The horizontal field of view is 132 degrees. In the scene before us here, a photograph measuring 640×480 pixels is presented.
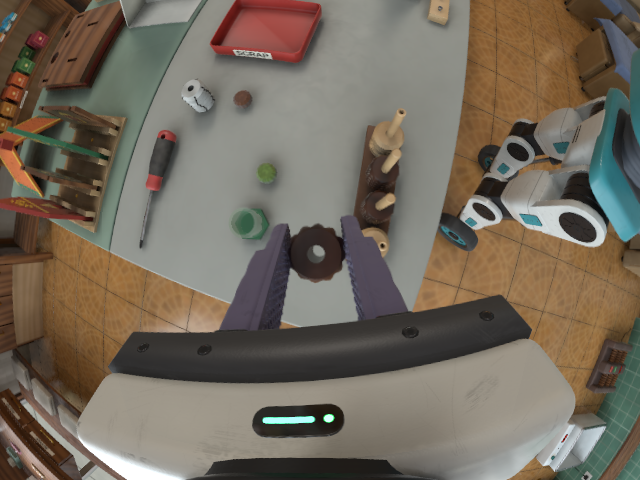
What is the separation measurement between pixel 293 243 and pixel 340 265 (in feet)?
0.11

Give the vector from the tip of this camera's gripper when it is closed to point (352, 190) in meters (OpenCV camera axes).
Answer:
(0.049, -0.067, 0.185)

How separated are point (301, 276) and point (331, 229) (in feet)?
0.12

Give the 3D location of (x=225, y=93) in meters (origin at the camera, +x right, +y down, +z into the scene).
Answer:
(-0.158, -0.244, 0.401)

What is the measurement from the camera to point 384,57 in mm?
386

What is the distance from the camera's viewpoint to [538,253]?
113.8 centimetres

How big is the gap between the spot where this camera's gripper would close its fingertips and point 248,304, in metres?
0.11

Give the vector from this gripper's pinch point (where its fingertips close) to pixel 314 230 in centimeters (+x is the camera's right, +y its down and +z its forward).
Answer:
(-0.1, -0.2, -3.4)

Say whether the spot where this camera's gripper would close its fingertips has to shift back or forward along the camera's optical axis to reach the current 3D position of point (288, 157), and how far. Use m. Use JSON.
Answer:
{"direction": "forward", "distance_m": 0.189}

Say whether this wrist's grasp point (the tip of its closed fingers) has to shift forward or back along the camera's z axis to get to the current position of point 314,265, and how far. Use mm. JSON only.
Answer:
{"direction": "back", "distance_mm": 33}

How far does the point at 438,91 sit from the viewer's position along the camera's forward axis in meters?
0.38

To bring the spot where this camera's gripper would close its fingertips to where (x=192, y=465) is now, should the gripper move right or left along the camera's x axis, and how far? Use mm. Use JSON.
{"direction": "left", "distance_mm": 23}

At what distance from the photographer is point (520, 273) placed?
114.7 cm

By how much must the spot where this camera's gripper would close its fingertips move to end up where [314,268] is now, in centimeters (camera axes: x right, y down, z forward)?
(-0.1, 2.2, -3.3)

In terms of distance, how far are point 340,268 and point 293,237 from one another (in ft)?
0.12

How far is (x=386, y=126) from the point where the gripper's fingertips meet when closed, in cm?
19.5

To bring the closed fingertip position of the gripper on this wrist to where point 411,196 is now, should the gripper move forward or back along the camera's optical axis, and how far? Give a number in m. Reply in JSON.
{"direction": "forward", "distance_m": 0.180}

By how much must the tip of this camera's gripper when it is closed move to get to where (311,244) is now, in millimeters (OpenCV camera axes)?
(-3, 7, -33)

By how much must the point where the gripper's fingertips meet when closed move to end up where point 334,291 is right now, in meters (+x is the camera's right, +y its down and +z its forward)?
(0.024, 0.079, 0.189)

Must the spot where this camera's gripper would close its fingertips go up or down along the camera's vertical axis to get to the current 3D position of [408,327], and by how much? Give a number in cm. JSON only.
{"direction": "down", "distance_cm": 2.8}
